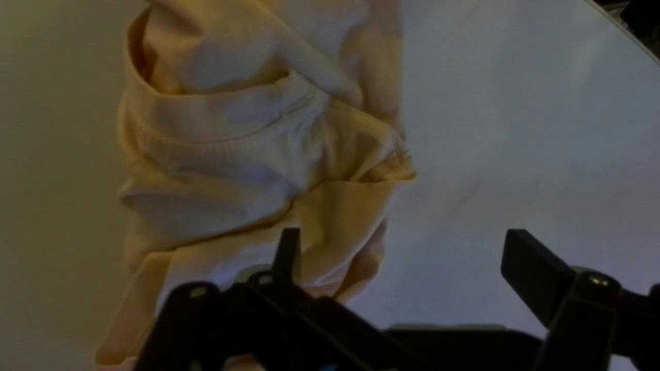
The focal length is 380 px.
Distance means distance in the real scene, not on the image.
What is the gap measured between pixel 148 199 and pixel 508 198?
20.7cm

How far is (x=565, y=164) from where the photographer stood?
23.2 cm

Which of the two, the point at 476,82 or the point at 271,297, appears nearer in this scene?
the point at 271,297

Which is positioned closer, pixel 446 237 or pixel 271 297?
pixel 271 297

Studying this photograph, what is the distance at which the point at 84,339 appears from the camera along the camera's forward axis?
0.253 m

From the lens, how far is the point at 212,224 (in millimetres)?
193

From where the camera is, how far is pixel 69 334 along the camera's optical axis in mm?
251

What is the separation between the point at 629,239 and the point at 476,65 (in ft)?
0.542

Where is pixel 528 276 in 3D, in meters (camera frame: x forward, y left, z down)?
(0.136, -0.070, 0.032)

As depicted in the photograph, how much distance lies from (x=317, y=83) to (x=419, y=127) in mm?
68

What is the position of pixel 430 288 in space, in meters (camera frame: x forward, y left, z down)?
(0.256, -0.066, 0.068)

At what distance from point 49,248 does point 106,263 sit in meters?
0.033

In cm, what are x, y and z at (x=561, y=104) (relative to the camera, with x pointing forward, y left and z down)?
(21.8, -13.1, -4.8)

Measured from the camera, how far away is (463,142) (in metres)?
0.221

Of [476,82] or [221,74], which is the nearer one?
[221,74]

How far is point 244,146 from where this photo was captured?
7.01 inches

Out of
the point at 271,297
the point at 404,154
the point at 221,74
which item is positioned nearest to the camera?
the point at 271,297

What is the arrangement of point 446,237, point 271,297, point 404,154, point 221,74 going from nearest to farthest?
point 271,297 → point 221,74 → point 404,154 → point 446,237

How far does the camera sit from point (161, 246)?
0.200 meters

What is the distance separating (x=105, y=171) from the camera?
8.47 inches

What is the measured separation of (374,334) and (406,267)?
170 millimetres

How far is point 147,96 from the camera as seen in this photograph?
0.560 ft

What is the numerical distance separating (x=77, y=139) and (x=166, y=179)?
0.223 ft
